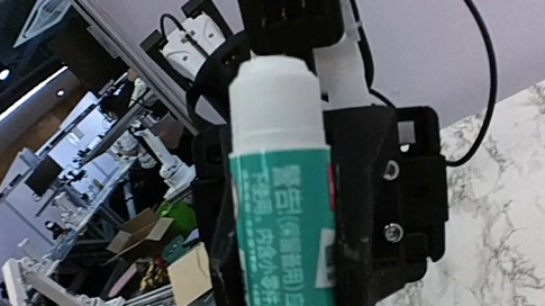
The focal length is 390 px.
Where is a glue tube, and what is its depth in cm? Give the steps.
Position in the image: (282, 153)
Opposite edges: (241, 256), (332, 250)
Size in the image = √((332 − 241)² + (256 − 250)²) = 91 px
Actual size ≈ 1.7 cm
Distance from the camera = focal length × actual size / size in the image = 390 × 1.7 / 91 = 7.3 cm
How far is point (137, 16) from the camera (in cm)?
70.0
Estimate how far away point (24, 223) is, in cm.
315.6
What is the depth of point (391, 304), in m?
0.481
